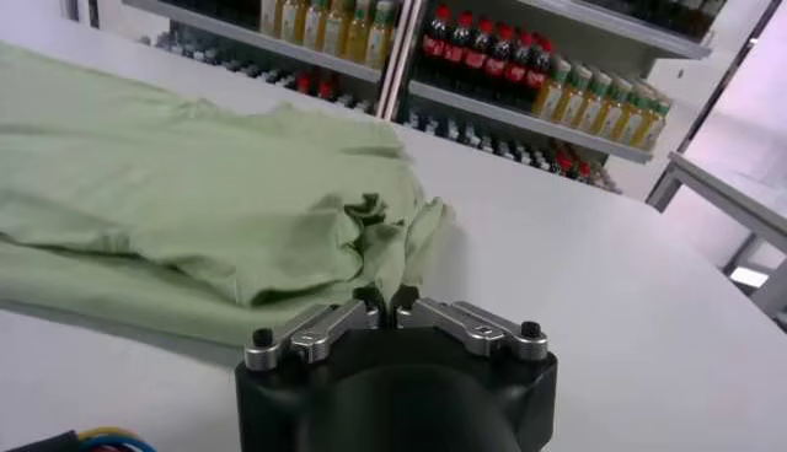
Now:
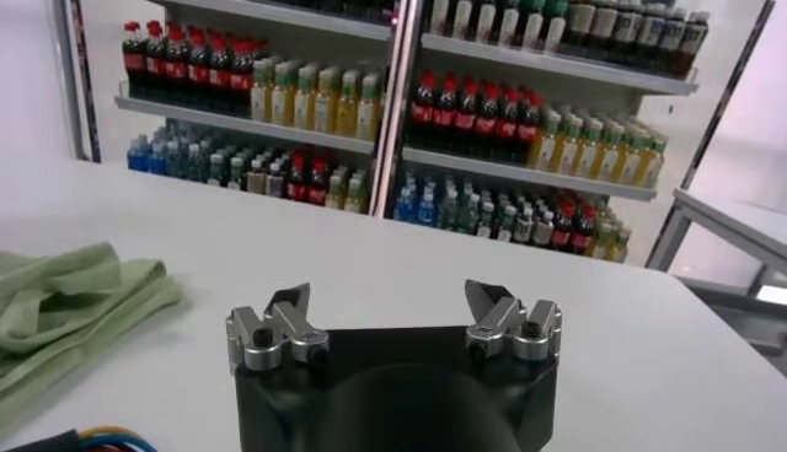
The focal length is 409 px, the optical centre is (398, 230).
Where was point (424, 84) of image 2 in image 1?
[439, 17]
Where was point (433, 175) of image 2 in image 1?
[436, 114]
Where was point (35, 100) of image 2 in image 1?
out of view
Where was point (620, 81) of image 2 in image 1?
[635, 36]
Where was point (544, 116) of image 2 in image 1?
[554, 64]
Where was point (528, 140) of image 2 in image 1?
[535, 87]
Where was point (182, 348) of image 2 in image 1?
[198, 178]
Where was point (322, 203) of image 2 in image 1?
hidden
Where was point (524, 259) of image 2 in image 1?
[516, 173]
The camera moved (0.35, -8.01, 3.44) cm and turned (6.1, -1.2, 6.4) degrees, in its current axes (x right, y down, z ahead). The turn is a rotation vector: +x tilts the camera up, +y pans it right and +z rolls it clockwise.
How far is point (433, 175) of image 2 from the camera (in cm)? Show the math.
In image 1: (436, 114)
Lens distortion: small
Without the rotation = (436, 114) rotated by (-6.1, 1.2, -6.4) degrees = (433, 156)
Disparity in y = 156 − 175 = -19 px
Pixels from centre = 156 − 230 = -74 px
Depth = (focal length × move down − pixels from centre × move ahead) / disparity = (409 × (-8.01) − (-74) × 3.44) / (-19) = (-3276.09 − (-254.56)) / (-19) = -3021.53 / (-19) = 159.0 cm
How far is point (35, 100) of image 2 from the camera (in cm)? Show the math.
In image 1: out of view, so can't triangulate
Depth ≈ 200.1 cm
